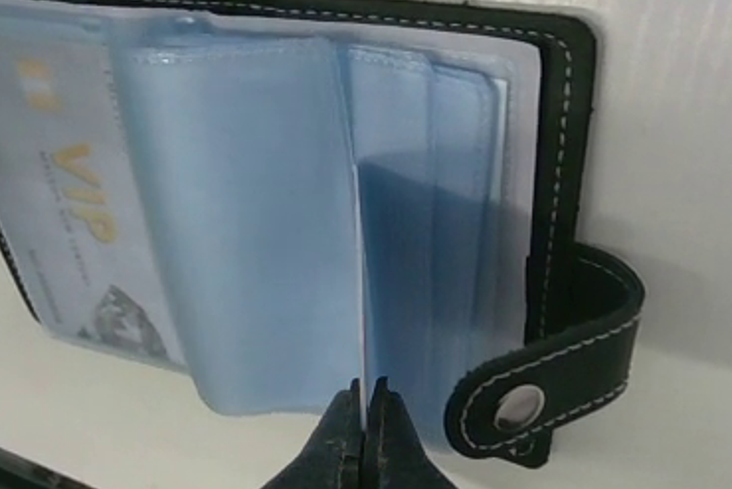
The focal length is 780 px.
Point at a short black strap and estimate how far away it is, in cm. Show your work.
Location: (576, 367)
Endpoints: (483, 456), (635, 276)
Apparent size = sqrt((635 - 483)^2 + (456 - 276)^2) = 236 px
Physical size ≈ 4.2 cm
Distance from the camera = focal length * physical size / apparent size = 780 * 4.2 / 236 = 13.9 cm
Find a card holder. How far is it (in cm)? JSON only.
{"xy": [275, 195], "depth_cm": 15.4}
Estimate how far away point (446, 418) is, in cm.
12.2
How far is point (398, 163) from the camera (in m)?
0.141
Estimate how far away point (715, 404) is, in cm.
15.6
